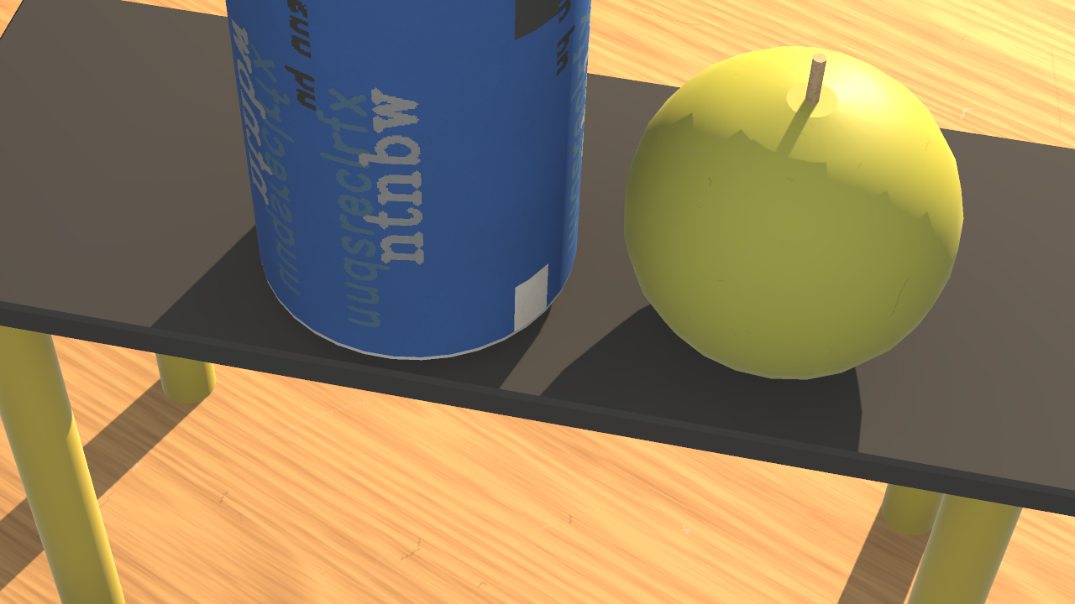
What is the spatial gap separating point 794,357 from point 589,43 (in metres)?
0.313

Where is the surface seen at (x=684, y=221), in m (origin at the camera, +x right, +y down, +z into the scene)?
(0.027, -0.015, 0.334)

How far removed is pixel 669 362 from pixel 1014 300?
0.245ft

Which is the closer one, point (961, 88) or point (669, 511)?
point (669, 511)

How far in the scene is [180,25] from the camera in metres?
0.433

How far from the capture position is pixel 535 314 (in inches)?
14.59

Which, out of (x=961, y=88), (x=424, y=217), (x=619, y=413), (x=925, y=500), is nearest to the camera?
(x=424, y=217)

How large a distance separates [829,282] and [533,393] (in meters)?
0.068

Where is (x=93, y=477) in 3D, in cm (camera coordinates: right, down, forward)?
(-12.3, 4.9, 51.4)

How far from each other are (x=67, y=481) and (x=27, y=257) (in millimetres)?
70

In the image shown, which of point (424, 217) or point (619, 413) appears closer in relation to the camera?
point (424, 217)

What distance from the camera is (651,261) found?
0.344 meters

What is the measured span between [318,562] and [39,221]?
0.145 m

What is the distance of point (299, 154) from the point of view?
0.330m

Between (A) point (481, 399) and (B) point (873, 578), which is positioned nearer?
(A) point (481, 399)

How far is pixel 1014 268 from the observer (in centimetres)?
39.0

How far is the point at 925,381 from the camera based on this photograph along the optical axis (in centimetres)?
37.0

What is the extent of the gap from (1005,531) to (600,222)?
0.345 ft

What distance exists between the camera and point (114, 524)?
504 mm

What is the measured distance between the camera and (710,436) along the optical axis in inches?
14.25

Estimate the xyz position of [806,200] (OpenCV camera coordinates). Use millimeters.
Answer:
(47, -18, 326)

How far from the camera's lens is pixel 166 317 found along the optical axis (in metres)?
0.376

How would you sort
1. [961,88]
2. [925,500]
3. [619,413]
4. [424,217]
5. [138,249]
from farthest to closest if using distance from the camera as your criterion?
[961,88], [925,500], [138,249], [619,413], [424,217]
